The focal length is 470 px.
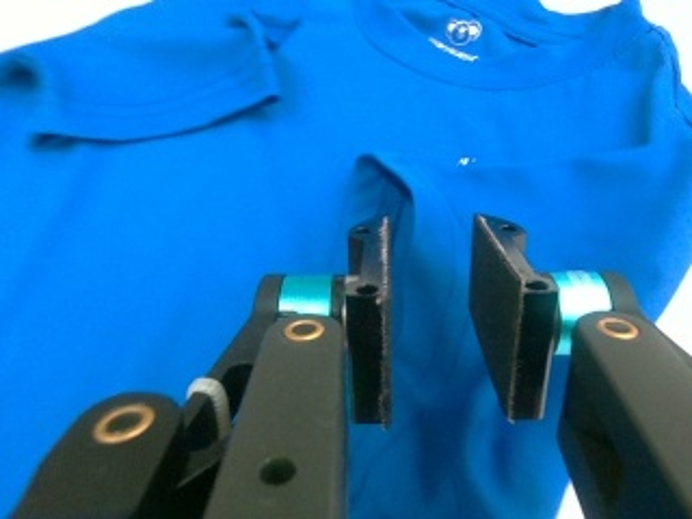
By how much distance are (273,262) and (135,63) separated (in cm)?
11.9

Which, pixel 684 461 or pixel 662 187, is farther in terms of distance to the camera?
pixel 662 187

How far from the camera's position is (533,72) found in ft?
0.57

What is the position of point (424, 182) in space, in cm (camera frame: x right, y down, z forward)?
(2.7, -2.6, 15.6)

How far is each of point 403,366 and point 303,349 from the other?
65mm

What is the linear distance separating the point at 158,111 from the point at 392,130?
100 millimetres

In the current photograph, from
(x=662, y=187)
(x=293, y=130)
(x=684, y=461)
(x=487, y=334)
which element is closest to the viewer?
(x=684, y=461)

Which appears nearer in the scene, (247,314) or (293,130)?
(247,314)

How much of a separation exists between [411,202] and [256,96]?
0.08 m

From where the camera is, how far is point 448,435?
0.12 m

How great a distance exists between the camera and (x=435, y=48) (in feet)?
0.64

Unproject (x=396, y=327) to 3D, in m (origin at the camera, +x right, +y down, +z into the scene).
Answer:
(0.014, 0.019, 0.129)

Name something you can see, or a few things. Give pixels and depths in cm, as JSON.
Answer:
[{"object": "blue shirt", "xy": [143, 217], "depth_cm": 18.2}]

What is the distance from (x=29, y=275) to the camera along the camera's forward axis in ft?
0.59

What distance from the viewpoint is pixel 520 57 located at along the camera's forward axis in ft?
0.59

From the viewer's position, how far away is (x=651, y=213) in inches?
5.10

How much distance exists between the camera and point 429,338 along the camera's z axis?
4.84 inches

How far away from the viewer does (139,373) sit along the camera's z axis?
15.1 centimetres
